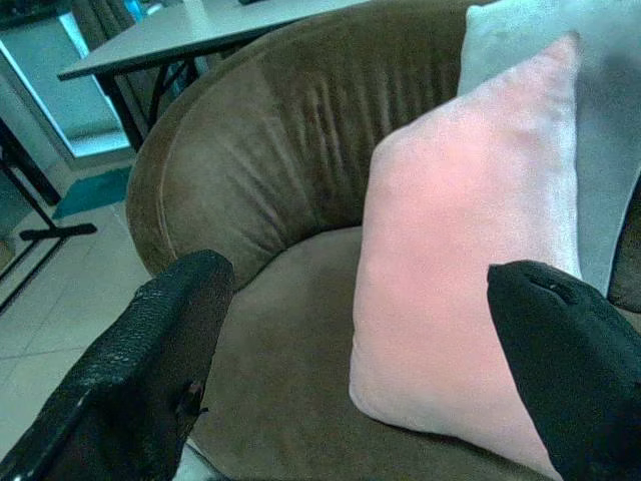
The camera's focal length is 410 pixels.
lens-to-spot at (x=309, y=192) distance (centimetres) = 77.2
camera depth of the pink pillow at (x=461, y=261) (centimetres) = 40.2
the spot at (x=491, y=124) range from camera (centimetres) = 41.3
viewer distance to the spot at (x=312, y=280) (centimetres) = 70.5
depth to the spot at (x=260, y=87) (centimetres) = 71.4
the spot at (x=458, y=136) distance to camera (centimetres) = 42.8
